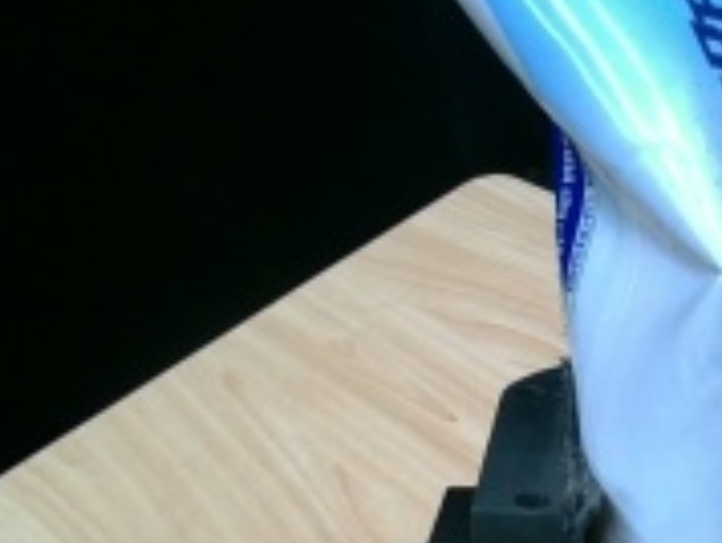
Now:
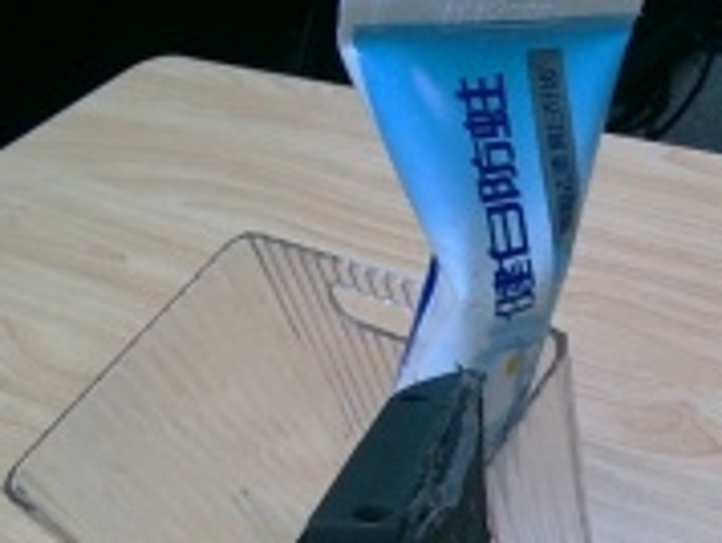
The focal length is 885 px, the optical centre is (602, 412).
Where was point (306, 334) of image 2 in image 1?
out of view
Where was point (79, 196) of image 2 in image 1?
[413, 331]
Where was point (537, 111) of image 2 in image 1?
out of view
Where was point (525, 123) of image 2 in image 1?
out of view
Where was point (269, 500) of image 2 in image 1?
out of view
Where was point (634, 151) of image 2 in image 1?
out of view
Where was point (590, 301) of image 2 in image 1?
out of view
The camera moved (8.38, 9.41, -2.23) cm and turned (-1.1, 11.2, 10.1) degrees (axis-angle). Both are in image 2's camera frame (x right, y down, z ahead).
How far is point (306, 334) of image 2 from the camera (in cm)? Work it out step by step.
Same point in image 1: out of view, so can't triangulate
Estimated depth ≈ 26.0 cm
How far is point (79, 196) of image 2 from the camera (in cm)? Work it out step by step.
Same point in image 1: (413, 331)
Lens distortion: small
Corrected for the turn = (413, 331) rotated by (1.1, -11.2, -10.1) degrees = (208, 361)
Parallax in y = 361 − 196 = 165 px
Pixels from centre = 361 − 412 = -51 px
Depth = (focal length × move down − pixels from centre × move ahead) ÷ parallax = (885 × 9.41 − (-51) × (-2.23)) ÷ 165 = (8327.85 − 113.73) ÷ 165 = 8214.12 ÷ 165 = 49.8 cm
